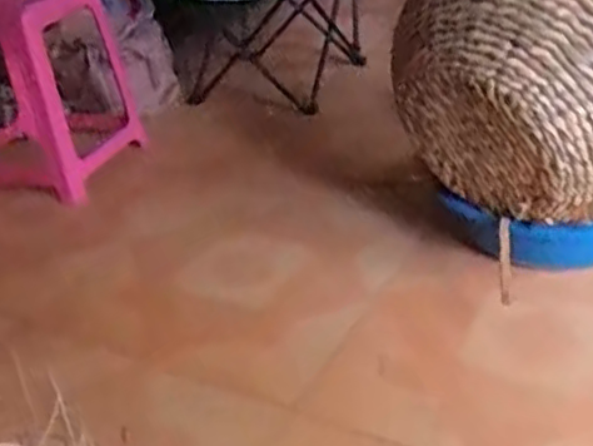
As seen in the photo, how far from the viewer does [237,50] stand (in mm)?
2317

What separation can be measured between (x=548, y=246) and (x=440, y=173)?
0.727 feet

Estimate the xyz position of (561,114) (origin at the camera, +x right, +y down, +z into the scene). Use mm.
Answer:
(390, -159, 1157)

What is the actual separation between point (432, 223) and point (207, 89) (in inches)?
43.64

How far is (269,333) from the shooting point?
4.526 feet

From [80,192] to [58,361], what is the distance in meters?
0.792

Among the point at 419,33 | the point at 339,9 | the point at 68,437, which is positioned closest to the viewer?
the point at 68,437

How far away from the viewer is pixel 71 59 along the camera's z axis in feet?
7.076

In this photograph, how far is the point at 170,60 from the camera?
2.373 metres

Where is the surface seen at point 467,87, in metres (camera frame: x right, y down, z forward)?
(0.266, -0.212, 1.227)

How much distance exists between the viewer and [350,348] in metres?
1.295

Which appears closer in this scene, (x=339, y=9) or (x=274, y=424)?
(x=274, y=424)

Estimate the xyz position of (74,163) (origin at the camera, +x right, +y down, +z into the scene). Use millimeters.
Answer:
(-547, -147, 1984)

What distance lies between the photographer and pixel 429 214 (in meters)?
1.467

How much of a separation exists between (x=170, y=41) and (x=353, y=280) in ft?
3.730

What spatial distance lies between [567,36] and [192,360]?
78.8 centimetres

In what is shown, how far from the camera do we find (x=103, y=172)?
201.2 centimetres

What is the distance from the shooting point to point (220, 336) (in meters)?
1.391

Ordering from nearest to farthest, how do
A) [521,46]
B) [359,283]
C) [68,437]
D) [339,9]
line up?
[68,437] → [521,46] → [359,283] → [339,9]

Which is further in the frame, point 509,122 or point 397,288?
point 397,288

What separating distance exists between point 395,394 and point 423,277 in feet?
0.877

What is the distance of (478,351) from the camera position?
123.8 centimetres

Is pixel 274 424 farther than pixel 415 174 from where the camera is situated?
No
